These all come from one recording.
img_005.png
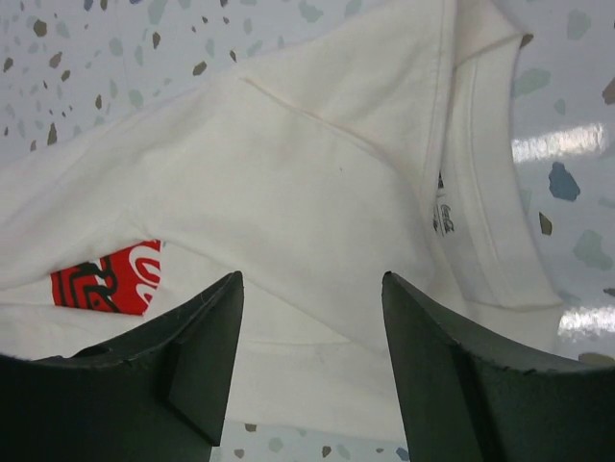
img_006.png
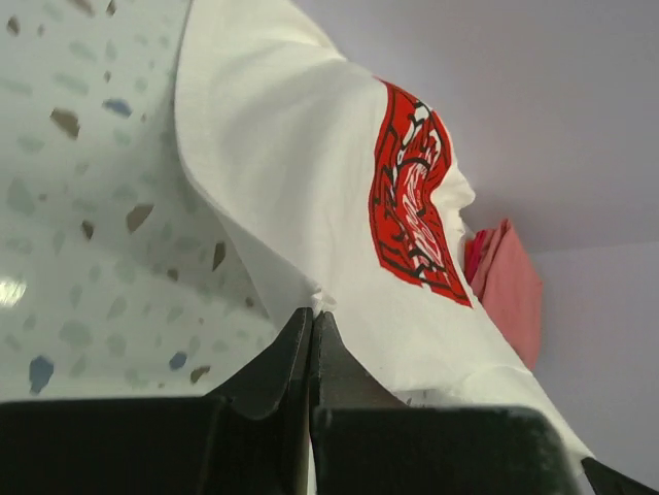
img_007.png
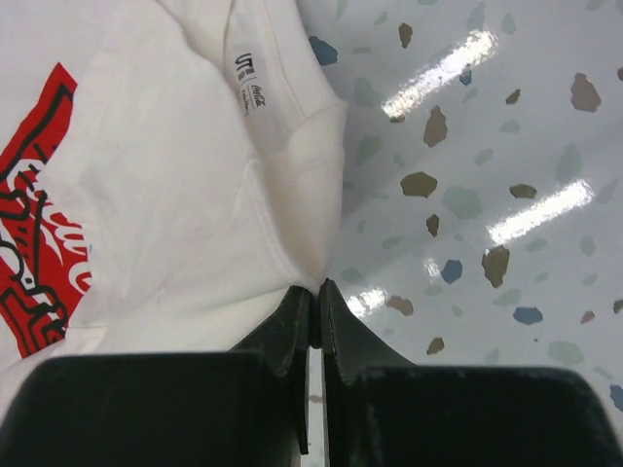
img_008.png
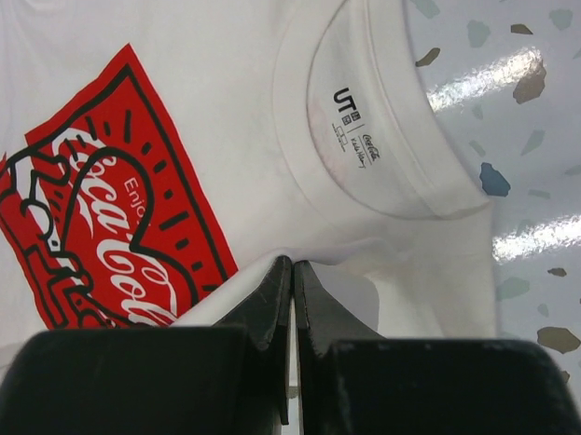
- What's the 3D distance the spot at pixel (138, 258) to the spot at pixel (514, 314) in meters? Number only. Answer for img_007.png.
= 0.253
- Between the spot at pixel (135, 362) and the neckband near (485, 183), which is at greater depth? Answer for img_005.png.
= neckband near (485, 183)
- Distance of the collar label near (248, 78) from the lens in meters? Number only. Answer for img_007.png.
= 0.218
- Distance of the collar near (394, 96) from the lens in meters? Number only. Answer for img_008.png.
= 0.214
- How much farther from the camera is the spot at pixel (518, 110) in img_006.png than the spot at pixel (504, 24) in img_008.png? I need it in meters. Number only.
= 0.380
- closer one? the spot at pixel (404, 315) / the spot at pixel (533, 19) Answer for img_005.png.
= spot at pixel (404, 315)
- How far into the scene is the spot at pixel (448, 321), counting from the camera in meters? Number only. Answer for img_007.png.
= 0.246
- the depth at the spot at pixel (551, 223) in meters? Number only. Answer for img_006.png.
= 0.845
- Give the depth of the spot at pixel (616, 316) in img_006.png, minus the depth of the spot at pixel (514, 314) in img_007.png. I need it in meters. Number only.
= 0.602
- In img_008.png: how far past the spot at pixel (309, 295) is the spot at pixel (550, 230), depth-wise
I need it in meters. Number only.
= 0.096
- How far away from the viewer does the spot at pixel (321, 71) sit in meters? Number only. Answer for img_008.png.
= 0.227
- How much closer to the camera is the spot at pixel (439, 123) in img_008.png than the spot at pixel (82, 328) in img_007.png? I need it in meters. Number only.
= 0.102
